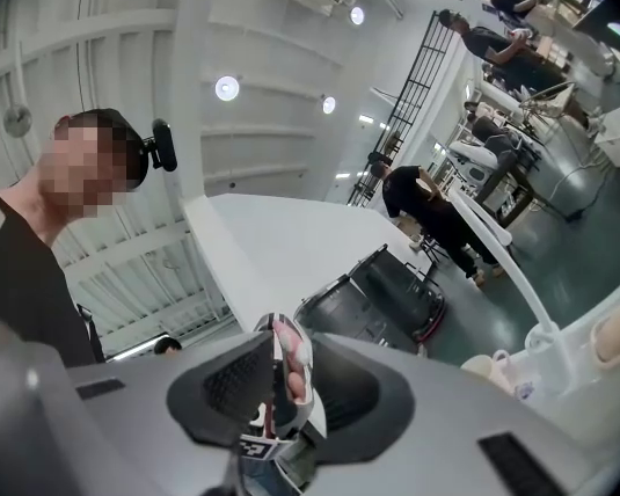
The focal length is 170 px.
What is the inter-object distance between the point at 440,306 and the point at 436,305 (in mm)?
71

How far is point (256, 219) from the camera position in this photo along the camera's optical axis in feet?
8.596

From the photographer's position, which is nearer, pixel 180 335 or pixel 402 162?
pixel 180 335

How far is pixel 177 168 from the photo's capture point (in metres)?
1.095

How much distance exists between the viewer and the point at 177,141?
37.79 inches

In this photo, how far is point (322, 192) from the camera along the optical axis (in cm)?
781.6

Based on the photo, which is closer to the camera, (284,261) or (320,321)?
(320,321)

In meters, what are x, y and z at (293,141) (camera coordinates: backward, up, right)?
(-5.800, 3.848, -0.542)

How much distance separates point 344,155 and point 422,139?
3.282m

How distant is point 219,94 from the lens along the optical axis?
2.544m

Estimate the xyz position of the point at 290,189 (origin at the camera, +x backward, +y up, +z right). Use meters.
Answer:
(-7.112, 2.454, -0.807)

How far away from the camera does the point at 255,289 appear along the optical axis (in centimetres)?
101.0

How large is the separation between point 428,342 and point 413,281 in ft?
2.149

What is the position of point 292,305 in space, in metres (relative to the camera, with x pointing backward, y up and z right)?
(-1.672, -0.566, -0.168)

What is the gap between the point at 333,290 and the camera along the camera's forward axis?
1.384 m

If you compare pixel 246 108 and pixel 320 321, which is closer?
pixel 320 321

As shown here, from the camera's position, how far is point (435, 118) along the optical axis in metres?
3.726

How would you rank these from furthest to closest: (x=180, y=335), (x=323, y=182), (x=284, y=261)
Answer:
(x=323, y=182) > (x=180, y=335) > (x=284, y=261)

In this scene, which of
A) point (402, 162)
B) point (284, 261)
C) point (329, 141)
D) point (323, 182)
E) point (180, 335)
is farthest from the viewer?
point (323, 182)

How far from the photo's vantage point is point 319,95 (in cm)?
471.1

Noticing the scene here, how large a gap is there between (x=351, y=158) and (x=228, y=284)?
7.708 metres

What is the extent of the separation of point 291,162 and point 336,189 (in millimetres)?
2525

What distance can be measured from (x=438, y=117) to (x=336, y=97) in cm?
334.3
